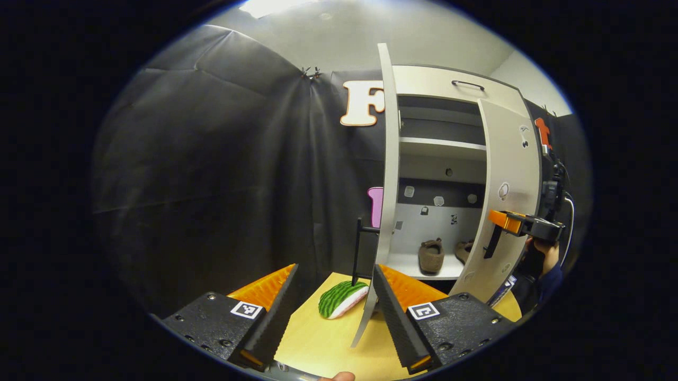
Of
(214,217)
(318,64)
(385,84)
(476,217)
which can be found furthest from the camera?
(318,64)

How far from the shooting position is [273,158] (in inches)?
21.34

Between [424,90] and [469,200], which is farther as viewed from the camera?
[469,200]

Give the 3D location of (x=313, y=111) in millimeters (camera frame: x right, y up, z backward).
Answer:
(-127, 470, -770)

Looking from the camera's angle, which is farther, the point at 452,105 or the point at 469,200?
the point at 469,200

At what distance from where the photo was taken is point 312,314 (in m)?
0.595

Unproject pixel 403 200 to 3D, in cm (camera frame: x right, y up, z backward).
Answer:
(27.6, -3.9, -68.0)

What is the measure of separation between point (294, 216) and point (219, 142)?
1.408ft

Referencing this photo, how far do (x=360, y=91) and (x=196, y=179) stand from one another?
831mm

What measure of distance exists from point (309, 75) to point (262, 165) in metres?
0.743

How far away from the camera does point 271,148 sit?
52.9cm

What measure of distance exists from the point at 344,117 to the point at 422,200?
0.572m

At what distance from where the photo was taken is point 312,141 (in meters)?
0.764

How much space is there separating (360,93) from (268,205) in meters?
0.736

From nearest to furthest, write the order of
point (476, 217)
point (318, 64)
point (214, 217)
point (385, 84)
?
point (385, 84)
point (214, 217)
point (476, 217)
point (318, 64)

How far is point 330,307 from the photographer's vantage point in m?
0.566

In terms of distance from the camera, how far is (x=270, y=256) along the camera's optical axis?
0.526 m

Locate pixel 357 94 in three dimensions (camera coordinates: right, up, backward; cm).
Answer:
(9.7, 56.6, -72.7)

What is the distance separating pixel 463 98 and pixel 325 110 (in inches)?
25.72

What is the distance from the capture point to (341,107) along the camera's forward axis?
0.759 meters

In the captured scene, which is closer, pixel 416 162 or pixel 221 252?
pixel 221 252

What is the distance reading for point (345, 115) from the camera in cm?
75.8

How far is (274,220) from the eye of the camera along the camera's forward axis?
0.559m
